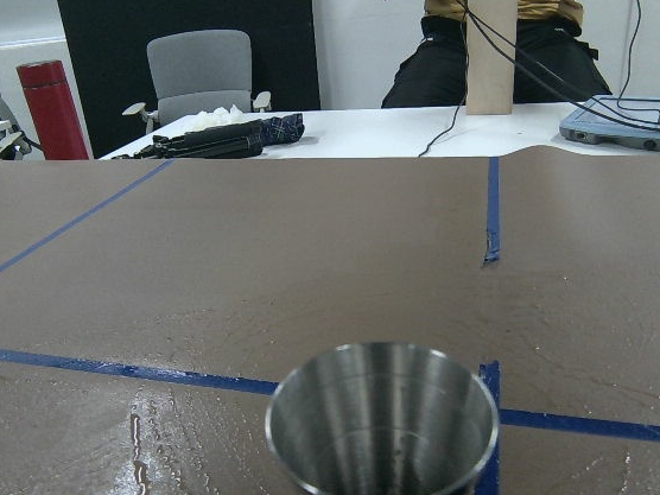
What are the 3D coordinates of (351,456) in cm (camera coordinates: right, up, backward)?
(0.5, -5.1, -13.4)

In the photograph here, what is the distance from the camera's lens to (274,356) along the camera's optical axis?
1.072 feet

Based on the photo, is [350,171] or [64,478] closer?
[64,478]

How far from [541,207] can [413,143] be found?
583 millimetres

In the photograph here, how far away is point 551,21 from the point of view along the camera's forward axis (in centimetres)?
143.6

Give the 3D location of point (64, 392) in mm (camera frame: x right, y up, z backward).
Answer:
(-153, -84, -314)

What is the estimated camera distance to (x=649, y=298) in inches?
13.66

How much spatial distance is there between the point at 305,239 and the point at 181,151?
1.923ft

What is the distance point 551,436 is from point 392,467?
0.491ft

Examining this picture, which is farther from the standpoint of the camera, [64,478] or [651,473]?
[64,478]

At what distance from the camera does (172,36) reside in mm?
2266

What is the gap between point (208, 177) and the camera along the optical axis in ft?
2.121

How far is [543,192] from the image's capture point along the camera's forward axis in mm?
509

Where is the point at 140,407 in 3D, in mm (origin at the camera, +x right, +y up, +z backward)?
(-103, -87, -296)

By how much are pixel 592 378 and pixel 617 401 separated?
19mm

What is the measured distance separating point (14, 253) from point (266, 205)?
23.6cm

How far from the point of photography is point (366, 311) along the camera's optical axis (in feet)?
1.185

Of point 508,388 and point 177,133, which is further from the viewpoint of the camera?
point 177,133

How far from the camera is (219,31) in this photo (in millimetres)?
2246

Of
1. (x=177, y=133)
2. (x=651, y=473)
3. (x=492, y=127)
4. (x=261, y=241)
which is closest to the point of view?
(x=651, y=473)

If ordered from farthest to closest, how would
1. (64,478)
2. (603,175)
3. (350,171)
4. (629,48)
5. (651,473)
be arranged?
(629,48) > (350,171) > (603,175) > (64,478) > (651,473)

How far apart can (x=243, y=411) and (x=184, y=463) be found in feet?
0.134

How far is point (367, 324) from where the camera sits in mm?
347
